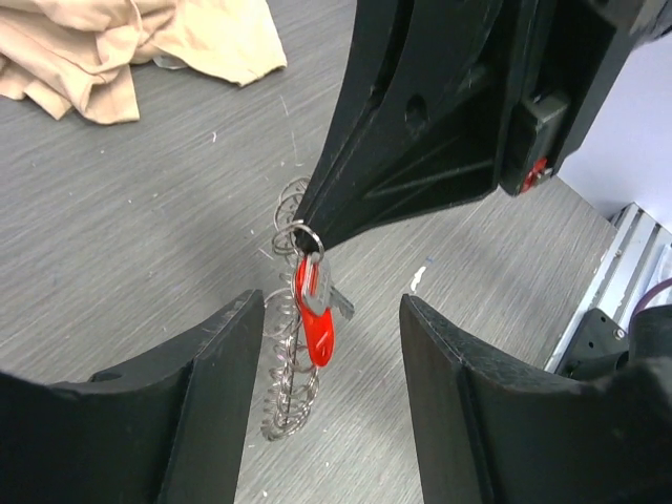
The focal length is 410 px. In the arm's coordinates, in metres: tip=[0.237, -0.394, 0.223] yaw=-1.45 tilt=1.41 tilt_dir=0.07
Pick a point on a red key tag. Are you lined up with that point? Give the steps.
Red key tag: pixel (318, 328)
Where the gripper would land if lowered vertically: (318, 317)
Gap right in the image ≈ 0.001 m
Gap up in the image ≈ -0.003 m
Image right, in the arm's axes = (cos(yaw), sin(yaw)) = (cos(-1.45), sin(-1.45)) = (0.121, -0.993)
Image up, in the arm's axes = (-sin(yaw), cos(yaw)) = (0.993, 0.121)
Move = gap right * image right + gap up * image up = 0.001 * (0.121, -0.993) + (-0.003) * (0.993, 0.121) = (-0.003, -0.001) m
Goal = tip + move = (0.237, -0.394) + (-0.003, -0.001) = (0.234, -0.395) m
Distance to move = sqrt((-0.003)^2 + (-0.001)^2) = 0.003 m
Lined up (within 0.02 m)? 0.003 < 0.02, so yes
